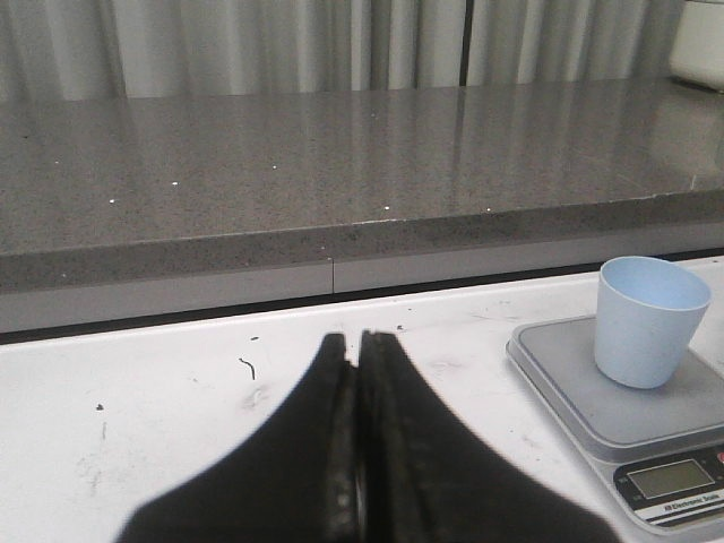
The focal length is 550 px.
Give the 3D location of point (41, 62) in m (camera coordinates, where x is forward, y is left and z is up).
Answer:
(1.043, 0.600, 0.342)

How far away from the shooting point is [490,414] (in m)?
0.460

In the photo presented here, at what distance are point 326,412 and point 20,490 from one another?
41.5cm

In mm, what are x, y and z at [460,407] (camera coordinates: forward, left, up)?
(466, -82, -135)

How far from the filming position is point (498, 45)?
120.2 centimetres

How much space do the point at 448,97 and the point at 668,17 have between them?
1.857 feet

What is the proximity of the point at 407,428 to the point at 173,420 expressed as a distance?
0.423 metres

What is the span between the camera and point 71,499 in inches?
15.25

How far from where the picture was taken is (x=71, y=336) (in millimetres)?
556

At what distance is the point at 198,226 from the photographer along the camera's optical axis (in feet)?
1.849

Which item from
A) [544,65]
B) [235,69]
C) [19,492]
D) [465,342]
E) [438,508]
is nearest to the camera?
[438,508]

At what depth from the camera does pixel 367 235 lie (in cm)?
58.0

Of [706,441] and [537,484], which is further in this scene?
[706,441]

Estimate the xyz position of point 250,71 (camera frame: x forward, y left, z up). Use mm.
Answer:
(1115, 225, 349)

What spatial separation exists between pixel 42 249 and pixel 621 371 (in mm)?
512

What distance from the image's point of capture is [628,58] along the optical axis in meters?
1.253

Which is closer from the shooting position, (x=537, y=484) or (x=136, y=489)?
(x=537, y=484)

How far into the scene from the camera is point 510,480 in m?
0.068

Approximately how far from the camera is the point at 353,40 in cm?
112.1

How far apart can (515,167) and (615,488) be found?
0.438 m

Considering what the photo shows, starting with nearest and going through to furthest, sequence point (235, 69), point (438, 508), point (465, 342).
point (438, 508) → point (465, 342) → point (235, 69)

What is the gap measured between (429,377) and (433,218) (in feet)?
0.561
